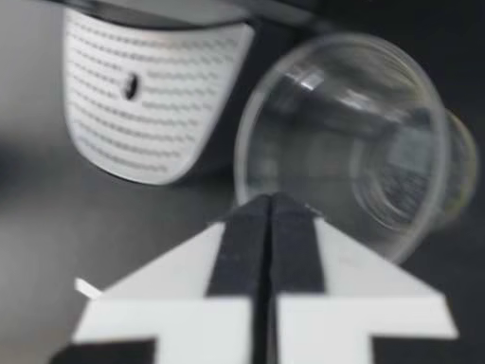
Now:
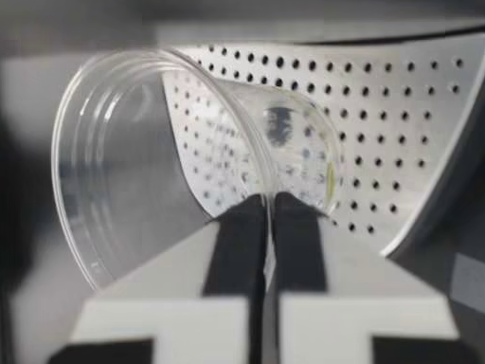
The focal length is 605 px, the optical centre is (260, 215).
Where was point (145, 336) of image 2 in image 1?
on the gripper
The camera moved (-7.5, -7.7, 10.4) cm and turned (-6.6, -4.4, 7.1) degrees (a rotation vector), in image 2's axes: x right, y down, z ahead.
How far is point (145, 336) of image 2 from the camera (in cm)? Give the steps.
In image 1: it moves with the camera, so can't triangulate
Depth ~ 6.6 cm
